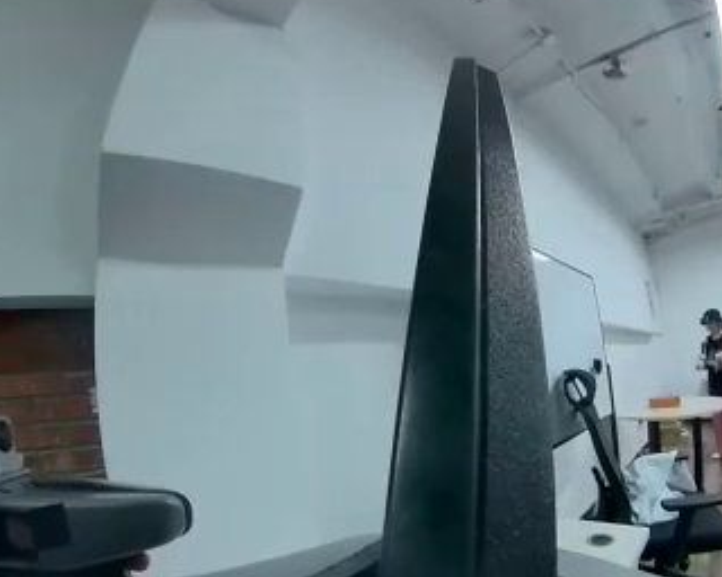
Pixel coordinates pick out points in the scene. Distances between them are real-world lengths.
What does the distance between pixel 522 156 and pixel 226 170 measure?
189.0cm

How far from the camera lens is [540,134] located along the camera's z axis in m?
2.285

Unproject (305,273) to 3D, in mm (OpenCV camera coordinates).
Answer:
(-145, -39, 927)

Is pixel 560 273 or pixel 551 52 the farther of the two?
pixel 551 52

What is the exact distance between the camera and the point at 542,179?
2.095m

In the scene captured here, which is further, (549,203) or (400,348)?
(549,203)

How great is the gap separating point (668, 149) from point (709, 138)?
46.0 centimetres

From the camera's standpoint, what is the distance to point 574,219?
2.271 meters

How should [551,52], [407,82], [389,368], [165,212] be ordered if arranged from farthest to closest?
[551,52]
[407,82]
[389,368]
[165,212]

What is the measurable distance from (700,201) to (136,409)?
5.468 meters

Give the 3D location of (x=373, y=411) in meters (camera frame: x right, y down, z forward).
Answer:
(0.031, 0.402, 1.083)

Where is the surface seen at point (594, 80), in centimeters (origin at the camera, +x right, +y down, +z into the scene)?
(165.0, -171.9, 211.9)

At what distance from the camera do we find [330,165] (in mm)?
1085

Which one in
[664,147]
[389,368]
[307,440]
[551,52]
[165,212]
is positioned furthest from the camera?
[664,147]

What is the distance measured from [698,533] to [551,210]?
6.580 ft

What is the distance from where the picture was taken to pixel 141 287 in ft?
2.260

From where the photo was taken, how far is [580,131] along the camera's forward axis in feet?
8.093

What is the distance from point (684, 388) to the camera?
9.737 ft

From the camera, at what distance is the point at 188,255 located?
746 mm

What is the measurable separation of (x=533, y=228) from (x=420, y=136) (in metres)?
0.882

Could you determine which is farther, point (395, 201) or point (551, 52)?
point (551, 52)

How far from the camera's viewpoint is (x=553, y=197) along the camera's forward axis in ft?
7.029

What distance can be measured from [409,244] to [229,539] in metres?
0.995
